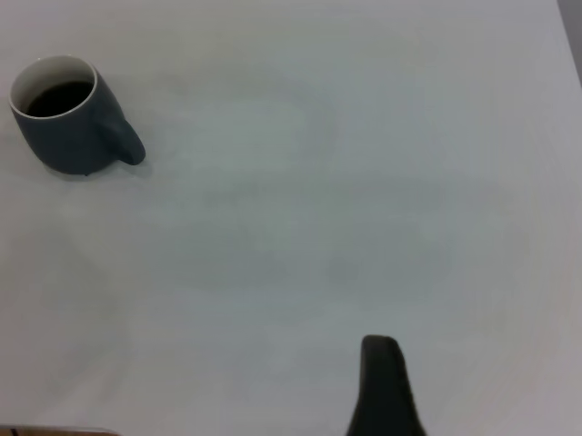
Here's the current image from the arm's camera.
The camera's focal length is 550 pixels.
Report the depth value at the cup near (68, 118).
A: 80.5 centimeters
B: 131.2 centimeters
C: 49.4 centimeters
Answer: C
What's the camera depth reading for point (237, 95)?
A: 62.0 centimeters
B: 108.9 centimeters
Answer: A
How far away from the viewer does point (30, 198) sit?
A: 104.7 centimeters
B: 55.2 centimeters
C: 198.8 centimeters
Answer: B
If I'm looking through this camera, how far away is point (395, 272)?
A: 110.9 centimeters
B: 238.1 centimeters
C: 51.6 centimeters
Answer: C
Measure the cup near (68, 118) to point (237, 95), straight line.
A: 19.4 centimeters
B: 32.6 centimeters
Answer: A
